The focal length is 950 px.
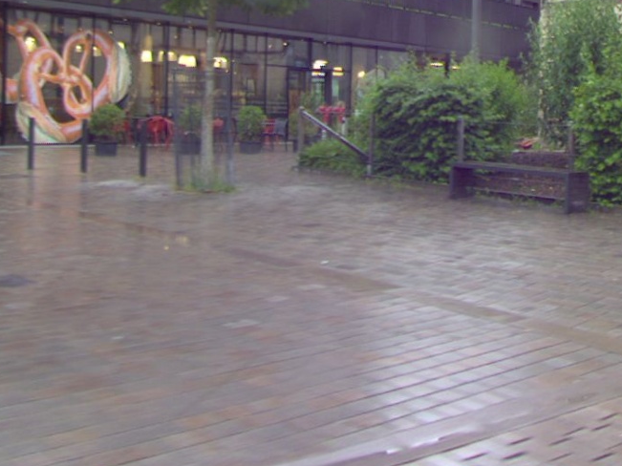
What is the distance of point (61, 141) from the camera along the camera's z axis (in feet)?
80.0

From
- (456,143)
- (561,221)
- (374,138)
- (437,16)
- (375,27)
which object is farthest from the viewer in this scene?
(437,16)

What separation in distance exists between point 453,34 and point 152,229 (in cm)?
2754

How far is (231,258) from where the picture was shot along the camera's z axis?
8.34m

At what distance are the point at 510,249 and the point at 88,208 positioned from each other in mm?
5335

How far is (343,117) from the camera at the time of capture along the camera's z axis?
1855 cm

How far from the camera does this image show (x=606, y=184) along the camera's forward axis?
12285mm

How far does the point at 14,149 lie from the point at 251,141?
5.72 meters

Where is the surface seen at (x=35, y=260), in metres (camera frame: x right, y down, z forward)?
(-2.32, 0.20, 8.33)

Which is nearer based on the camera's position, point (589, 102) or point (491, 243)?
point (491, 243)

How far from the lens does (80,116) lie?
24.6m

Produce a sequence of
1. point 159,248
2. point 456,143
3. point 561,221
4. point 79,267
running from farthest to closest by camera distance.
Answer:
point 456,143
point 561,221
point 159,248
point 79,267

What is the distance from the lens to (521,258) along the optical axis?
27.8 ft

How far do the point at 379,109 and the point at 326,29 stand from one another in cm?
1534

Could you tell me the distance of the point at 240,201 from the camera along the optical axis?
493 inches

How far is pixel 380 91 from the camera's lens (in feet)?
50.4

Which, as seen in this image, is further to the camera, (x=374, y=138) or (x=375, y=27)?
(x=375, y=27)

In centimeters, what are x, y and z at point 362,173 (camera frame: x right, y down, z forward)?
(87, -95, 1572)

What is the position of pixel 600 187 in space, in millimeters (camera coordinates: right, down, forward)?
(3787, -562, 12166)

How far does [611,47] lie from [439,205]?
3.20 meters

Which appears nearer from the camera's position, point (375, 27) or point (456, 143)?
point (456, 143)

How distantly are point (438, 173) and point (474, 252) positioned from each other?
6058mm

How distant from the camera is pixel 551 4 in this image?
16385 mm
